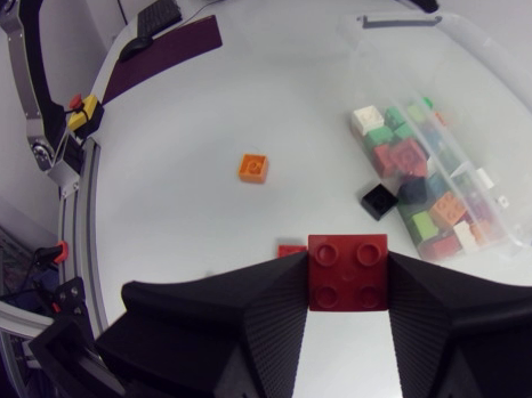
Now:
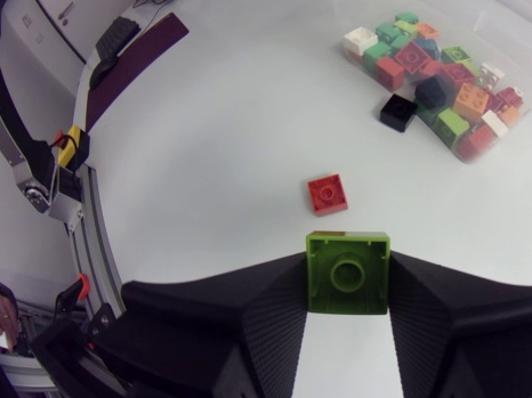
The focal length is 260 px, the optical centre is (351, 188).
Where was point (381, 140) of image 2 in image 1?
[356, 223]
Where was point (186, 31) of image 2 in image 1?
[220, 44]
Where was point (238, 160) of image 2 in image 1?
[226, 198]
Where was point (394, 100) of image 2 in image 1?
[378, 190]
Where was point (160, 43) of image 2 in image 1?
[193, 45]
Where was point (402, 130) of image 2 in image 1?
[377, 219]
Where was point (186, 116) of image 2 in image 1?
[193, 136]
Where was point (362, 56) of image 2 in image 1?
[364, 136]
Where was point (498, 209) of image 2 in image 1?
hidden
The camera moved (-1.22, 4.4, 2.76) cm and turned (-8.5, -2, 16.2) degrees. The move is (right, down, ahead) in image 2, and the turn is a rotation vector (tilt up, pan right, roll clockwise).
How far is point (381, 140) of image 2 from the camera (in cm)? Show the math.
Match in image 1: (356, 223)
Lens distortion: small
With the camera's turn undone = (356, 223) rotated by (8.5, 2, -16.2) degrees = (369, 181)
Shift in y = 181 − 140 = 41 px
Pixels from centre = 181 − 188 = -7 px
Depth = (focal length × move down − pixels from centre × move ahead) ÷ shift = (260 × 4.4 − (-7) × 2.76) ÷ 41 = (1144 − (-19.32)) ÷ 41 = 1163.32 ÷ 41 = 28.4 cm
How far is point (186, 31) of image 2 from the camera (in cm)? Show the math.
Match in image 1: (220, 44)
Lens distortion: too large to triangulate
Depth ≈ 41.8 cm
